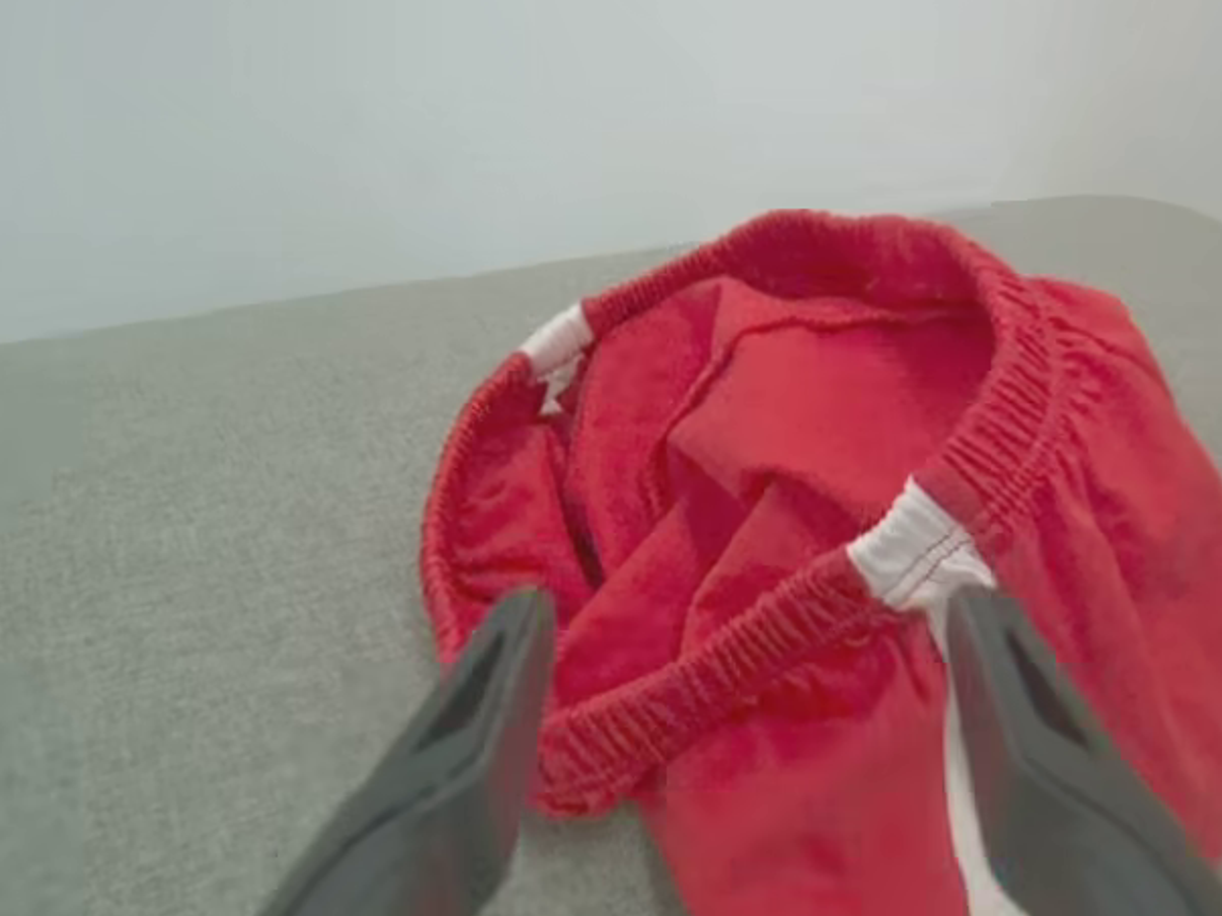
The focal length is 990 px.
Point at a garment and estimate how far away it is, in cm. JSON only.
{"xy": [835, 629], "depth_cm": 17.3}
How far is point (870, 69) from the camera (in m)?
0.67
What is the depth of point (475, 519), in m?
0.23
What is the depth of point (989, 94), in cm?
72.8
